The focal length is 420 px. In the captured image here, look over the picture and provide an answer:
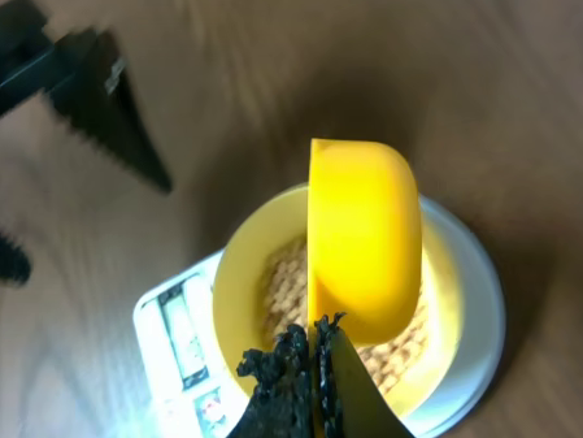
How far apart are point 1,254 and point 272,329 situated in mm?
145

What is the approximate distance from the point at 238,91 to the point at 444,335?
26.4cm

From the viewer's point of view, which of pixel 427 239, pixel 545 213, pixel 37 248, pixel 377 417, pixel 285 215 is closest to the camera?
pixel 377 417

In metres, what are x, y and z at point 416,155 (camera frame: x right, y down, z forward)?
(0.089, -0.045, 0.299)

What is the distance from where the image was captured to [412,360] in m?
0.205

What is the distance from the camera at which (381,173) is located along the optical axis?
0.120 meters

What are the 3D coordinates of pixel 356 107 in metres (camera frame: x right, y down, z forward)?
(0.050, -0.087, 0.325)

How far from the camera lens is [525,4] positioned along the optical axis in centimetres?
31.9

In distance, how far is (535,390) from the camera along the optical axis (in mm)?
233

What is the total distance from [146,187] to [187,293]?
0.362 feet

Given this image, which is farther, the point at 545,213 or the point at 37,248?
the point at 37,248

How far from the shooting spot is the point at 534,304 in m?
0.247

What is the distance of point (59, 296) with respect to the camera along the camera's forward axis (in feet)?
1.102

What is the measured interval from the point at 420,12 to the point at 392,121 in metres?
0.105

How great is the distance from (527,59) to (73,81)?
302 millimetres

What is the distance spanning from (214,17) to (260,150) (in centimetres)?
16.0

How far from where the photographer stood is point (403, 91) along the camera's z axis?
1.048 ft

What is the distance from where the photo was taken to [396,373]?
206mm

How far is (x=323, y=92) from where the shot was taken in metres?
0.337

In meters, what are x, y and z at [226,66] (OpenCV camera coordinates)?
(-0.057, -0.135, 0.373)

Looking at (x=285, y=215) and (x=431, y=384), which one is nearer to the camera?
(x=431, y=384)

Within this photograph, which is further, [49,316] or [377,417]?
[49,316]

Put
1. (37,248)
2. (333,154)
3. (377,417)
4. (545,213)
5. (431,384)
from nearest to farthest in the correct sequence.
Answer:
1. (377,417)
2. (333,154)
3. (431,384)
4. (545,213)
5. (37,248)
